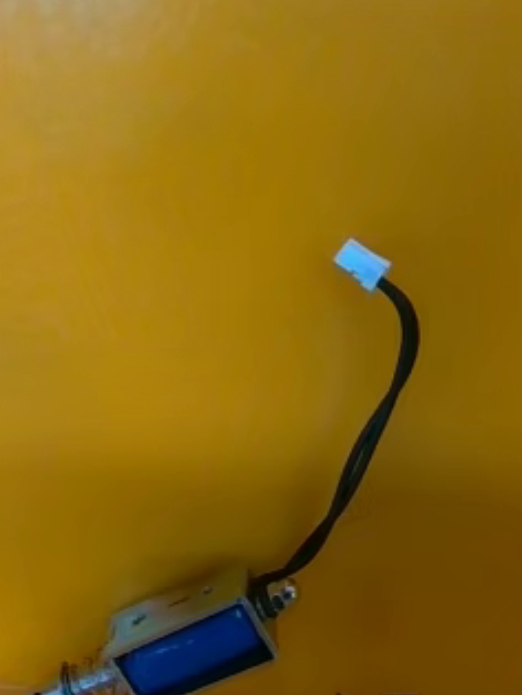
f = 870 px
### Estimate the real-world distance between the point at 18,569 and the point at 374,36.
0.12 metres or so.

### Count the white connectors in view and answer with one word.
One

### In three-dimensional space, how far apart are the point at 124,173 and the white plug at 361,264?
About 0.04 metres.

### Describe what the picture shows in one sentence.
A small metal-framed device with a blue middle lies on a yellow-orange surface, with dark wires running from it to a small white connector.

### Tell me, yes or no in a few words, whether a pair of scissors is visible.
No, there are no scissors.

